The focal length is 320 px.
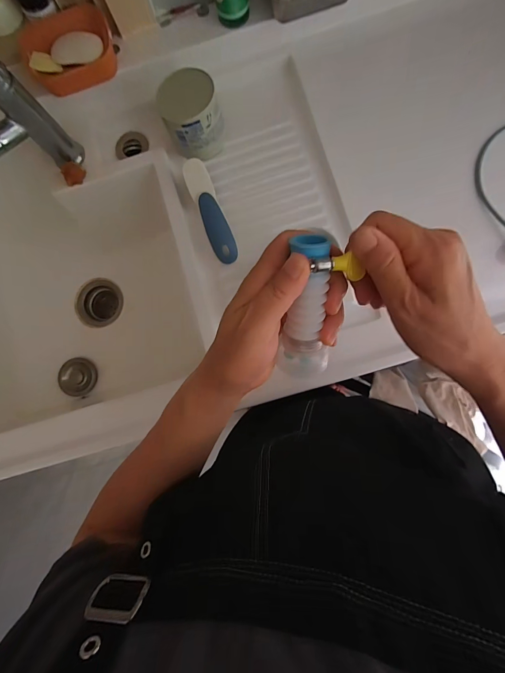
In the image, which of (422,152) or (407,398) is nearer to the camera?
(422,152)

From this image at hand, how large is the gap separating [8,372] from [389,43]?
37.20 inches

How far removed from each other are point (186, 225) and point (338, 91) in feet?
1.349

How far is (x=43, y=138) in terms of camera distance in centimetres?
47.4

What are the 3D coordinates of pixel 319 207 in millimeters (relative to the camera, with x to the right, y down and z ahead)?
(106, -205, 511)

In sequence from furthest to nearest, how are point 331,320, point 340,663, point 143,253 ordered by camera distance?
1. point 143,253
2. point 331,320
3. point 340,663

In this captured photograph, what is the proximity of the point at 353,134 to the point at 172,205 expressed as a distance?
1.320 ft

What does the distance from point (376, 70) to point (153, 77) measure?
1.302 feet

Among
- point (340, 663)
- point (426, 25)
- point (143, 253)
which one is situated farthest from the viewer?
point (143, 253)

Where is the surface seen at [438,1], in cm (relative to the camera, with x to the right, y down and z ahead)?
(29.4, -53.0, 50.8)

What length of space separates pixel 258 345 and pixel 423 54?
0.653m

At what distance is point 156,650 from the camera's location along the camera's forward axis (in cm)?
15.5

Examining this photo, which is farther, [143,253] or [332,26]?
[143,253]

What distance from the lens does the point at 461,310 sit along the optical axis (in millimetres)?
189

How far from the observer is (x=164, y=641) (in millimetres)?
158

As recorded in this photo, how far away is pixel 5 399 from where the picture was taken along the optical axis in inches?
25.26

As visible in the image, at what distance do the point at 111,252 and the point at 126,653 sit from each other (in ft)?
2.663

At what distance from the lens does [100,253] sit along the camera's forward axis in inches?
31.47

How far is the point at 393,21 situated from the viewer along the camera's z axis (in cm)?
54.5

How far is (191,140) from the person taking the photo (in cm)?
49.7

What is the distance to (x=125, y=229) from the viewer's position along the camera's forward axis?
2.685 feet

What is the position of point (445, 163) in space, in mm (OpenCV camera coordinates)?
(343, -307, 569)
